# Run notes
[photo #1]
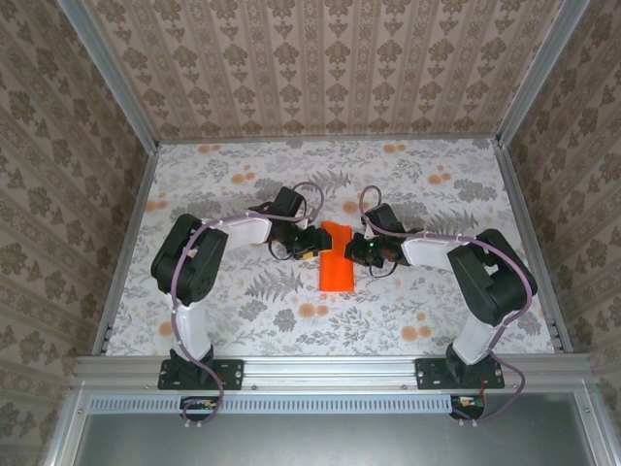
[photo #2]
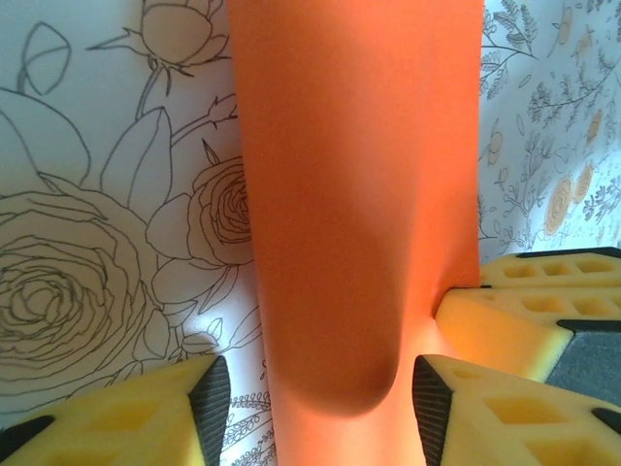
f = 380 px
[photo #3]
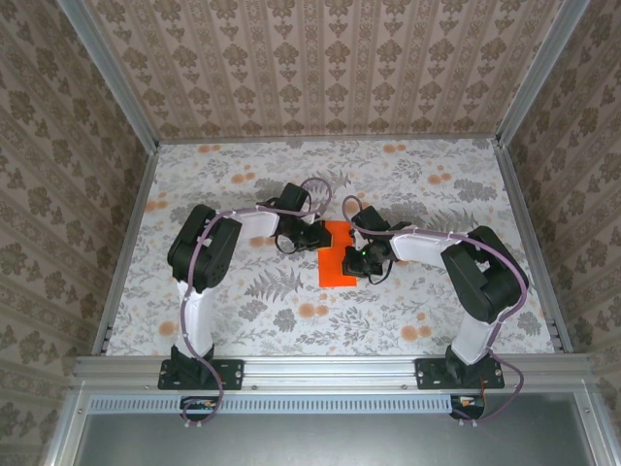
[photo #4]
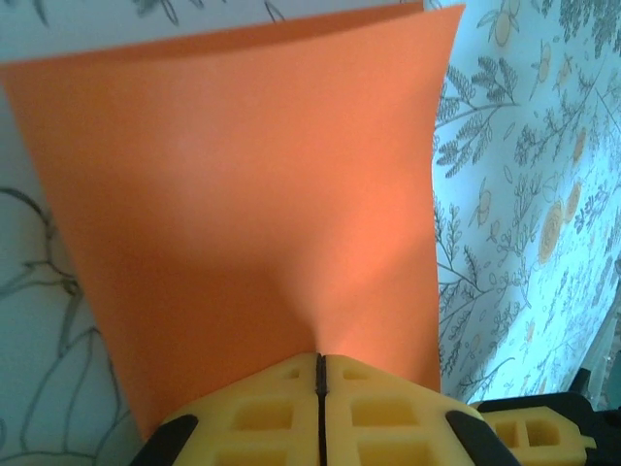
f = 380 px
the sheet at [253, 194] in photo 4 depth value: 7.0 centimetres
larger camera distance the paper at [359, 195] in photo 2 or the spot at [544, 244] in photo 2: the spot at [544, 244] in photo 2
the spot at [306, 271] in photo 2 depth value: 8.5 centimetres
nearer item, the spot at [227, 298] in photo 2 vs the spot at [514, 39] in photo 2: the spot at [227, 298] in photo 2
